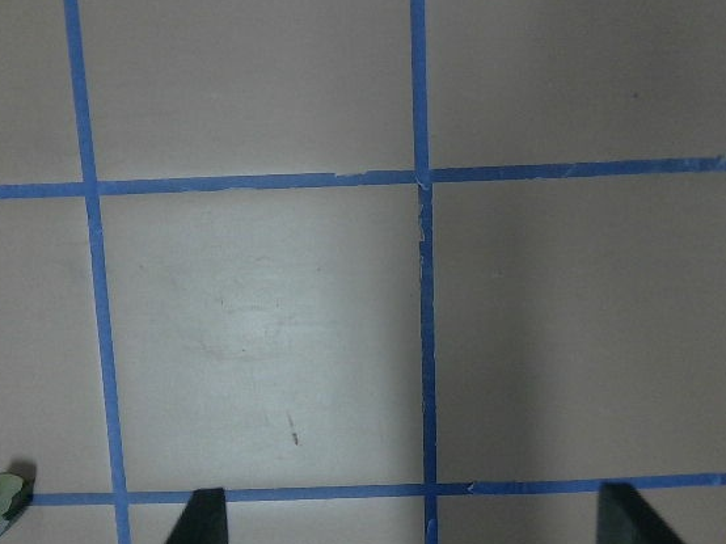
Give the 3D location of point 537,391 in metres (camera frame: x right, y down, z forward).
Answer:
(0.132, 0.090, 0.457)

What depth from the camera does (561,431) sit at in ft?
1.514

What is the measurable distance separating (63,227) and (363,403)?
0.256m

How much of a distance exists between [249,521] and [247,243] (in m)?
0.218

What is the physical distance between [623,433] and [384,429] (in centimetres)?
18.1

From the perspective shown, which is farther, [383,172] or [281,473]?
[281,473]

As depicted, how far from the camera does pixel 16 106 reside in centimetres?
43.2

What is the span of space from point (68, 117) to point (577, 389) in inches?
16.57

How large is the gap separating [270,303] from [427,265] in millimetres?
119

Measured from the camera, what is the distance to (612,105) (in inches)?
16.86

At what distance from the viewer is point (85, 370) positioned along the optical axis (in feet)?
1.501

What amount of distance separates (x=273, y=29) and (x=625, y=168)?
0.266m

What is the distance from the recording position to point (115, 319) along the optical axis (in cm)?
45.2

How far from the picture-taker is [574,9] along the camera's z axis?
420mm

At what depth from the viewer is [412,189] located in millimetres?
437

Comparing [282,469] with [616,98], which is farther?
[282,469]

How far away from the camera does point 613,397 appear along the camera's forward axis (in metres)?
0.457

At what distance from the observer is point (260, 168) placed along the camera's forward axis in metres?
0.436

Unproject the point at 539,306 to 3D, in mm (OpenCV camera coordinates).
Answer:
(130, 25, 448)

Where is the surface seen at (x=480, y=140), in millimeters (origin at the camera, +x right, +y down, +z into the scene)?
(83, -93, 432)

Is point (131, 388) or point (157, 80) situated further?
point (131, 388)
